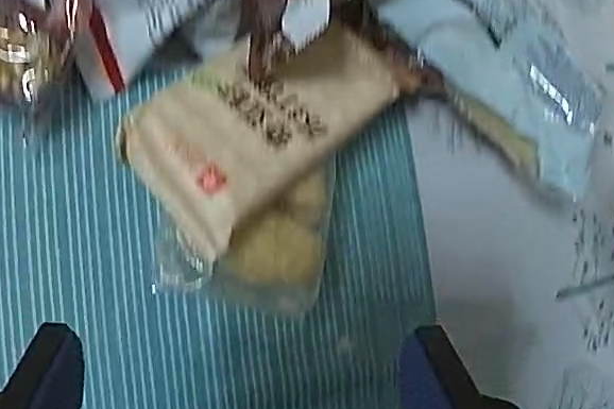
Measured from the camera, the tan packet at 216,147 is 23.9 cm away.
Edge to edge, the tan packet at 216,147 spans 5.9 cm.
